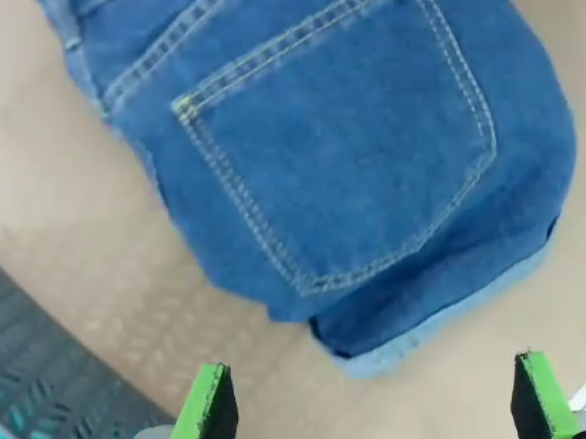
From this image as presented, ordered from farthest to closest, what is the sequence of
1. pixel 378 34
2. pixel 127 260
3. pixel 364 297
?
pixel 127 260, pixel 364 297, pixel 378 34

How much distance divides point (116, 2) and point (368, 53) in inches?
5.20

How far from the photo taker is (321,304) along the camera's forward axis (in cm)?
26.0

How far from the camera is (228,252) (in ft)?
0.835

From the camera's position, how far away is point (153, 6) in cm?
23.9

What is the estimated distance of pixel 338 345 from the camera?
30.1cm

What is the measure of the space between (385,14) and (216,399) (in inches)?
7.18

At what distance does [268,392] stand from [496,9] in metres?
0.280

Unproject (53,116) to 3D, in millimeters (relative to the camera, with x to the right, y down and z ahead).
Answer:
(-159, -66, 314)

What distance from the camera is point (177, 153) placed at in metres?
0.249

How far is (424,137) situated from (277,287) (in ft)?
0.328

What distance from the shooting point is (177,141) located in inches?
9.69

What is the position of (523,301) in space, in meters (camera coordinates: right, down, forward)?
(0.160, 0.059, 0.335)

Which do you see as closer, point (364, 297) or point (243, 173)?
point (243, 173)

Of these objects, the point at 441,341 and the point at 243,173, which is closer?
the point at 243,173

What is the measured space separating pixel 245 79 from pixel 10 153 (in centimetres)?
19.3

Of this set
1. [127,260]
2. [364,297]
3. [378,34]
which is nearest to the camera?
[378,34]

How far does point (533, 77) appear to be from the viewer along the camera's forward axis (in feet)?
0.761

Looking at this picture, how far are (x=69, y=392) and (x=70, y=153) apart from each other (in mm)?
151

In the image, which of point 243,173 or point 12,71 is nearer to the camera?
point 243,173

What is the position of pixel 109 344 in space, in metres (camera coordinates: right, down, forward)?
(-0.130, 0.087, 0.344)

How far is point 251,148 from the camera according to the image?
0.774 feet

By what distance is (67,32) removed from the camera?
0.805 feet
